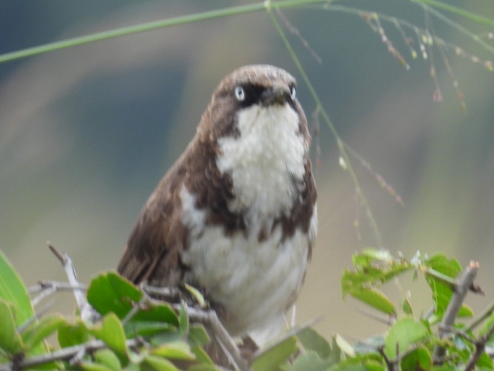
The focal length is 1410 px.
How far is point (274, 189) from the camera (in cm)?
75.8
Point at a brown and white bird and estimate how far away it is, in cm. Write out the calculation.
Location: (236, 206)
Endpoints: (213, 307), (265, 65)
Span in pixels = √((265 - 213)² + (307 - 65)²) = 248 px
Real span ≈ 13.5 cm
Distance = focal length · real span / span in pixels = 1410 · 13.5 / 248 = 76.8 cm
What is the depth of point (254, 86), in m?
0.75
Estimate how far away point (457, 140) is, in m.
0.85
